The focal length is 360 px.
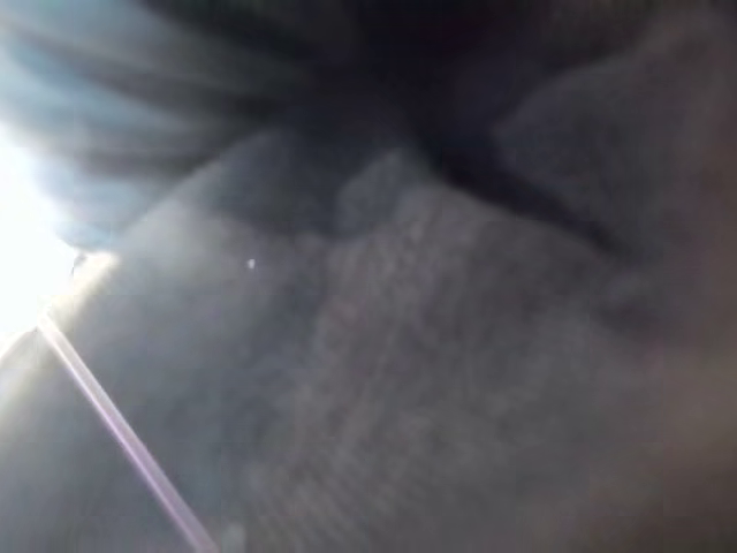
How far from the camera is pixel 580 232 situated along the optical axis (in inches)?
3.02

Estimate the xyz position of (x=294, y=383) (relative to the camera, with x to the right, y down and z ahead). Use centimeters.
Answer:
(-1.2, 1.9, 7.5)

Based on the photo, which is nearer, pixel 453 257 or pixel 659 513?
pixel 659 513

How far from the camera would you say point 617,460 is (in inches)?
2.27

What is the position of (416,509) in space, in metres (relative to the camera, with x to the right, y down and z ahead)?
(0.011, 0.036, 0.061)

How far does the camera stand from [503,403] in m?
0.07

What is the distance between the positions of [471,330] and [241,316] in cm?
5.0

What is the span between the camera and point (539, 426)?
63mm

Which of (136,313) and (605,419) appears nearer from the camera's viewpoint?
(605,419)

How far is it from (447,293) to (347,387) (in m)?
0.03

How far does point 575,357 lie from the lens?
0.07 m

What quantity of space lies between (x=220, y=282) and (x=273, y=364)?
0.02 meters

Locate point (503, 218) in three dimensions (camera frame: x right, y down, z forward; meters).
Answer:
(0.034, -0.016, 0.080)

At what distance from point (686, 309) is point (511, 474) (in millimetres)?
43

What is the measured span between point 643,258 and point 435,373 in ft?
0.15

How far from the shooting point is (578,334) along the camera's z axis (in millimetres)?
69

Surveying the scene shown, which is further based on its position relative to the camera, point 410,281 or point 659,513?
point 410,281

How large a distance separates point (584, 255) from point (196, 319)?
85 millimetres

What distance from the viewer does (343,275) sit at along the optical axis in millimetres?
81

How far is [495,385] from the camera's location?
67 millimetres

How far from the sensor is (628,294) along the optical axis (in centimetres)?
7.0
